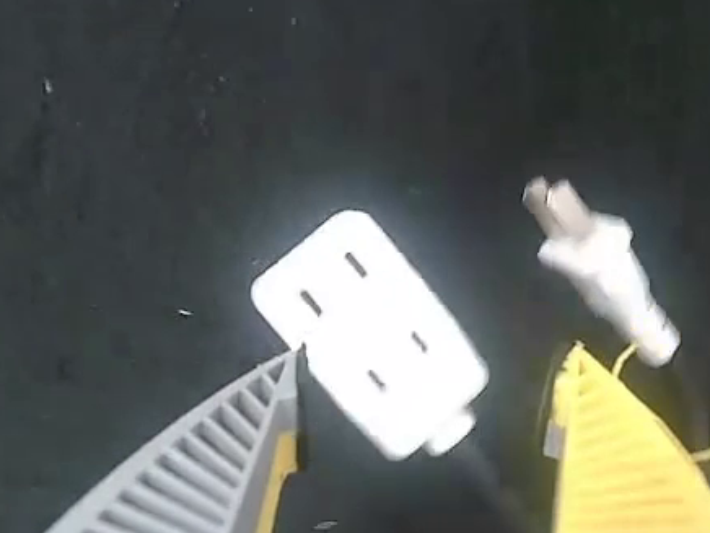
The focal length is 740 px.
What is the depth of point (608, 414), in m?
0.10
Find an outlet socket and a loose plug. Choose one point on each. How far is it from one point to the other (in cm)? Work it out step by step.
Outlet socket: pixel (367, 333), depth ≈ 17.9 cm
Loose plug: pixel (603, 268), depth ≈ 18.1 cm
Difference across the image ≈ 6.0 cm
Depth difference = 18.1 - 17.9 = 0.2 cm
Distance = sqrt(difference across the image^2 + depth difference^2) = sqrt(6.0^2 + 0.2^2) = 6.0 cm
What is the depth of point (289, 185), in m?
0.18
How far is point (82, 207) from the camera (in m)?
0.17
